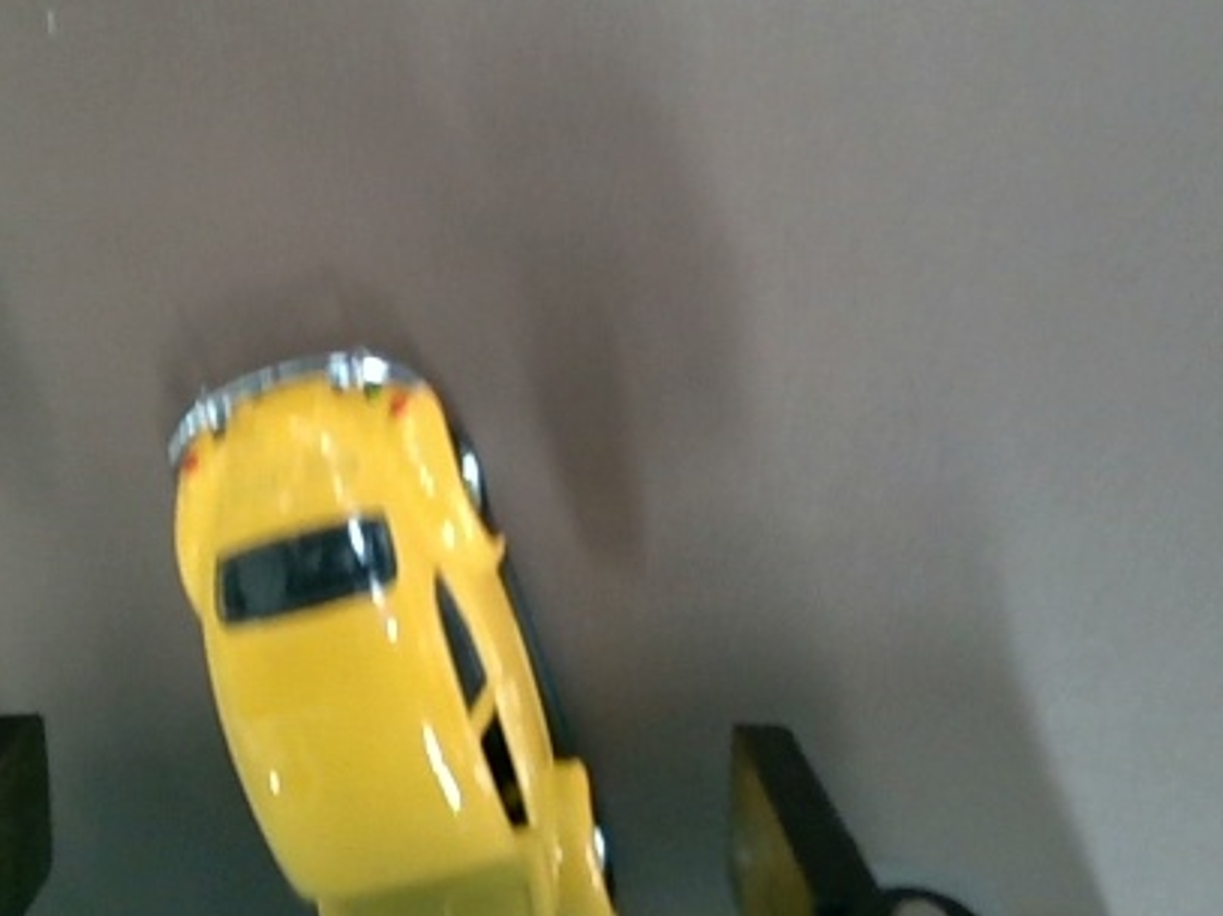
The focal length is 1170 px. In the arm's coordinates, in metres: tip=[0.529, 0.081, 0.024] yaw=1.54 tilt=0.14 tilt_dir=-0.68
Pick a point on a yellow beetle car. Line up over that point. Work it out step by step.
Yellow beetle car: at (380, 713)
Where the gripper would land: (399, 749)
Offset right in the picture ≈ -0.001 m
Offset up in the picture ≈ 0.012 m
Picture right, in the arm's axes = (cos(yaw), sin(yaw)) = (cos(1.54), sin(1.54)) = (0.031, 1.000)
Picture up, in the arm's axes = (-sin(yaw), cos(yaw)) = (-1.000, 0.031)
Move = offset right · picture right + offset up · picture up = -0.001 · (0.031, 1.000) + 0.012 · (-1.000, 0.031) = (-0.012, -0.001) m
New position = tip + move = (0.529, 0.081) + (-0.012, -0.001) = (0.517, 0.080) m
Length of the move = √((-0.012)² + (-0.001)²) = 0.012 m
Lined up already (within 0.02 m)? 0.012 < 0.02, so yes
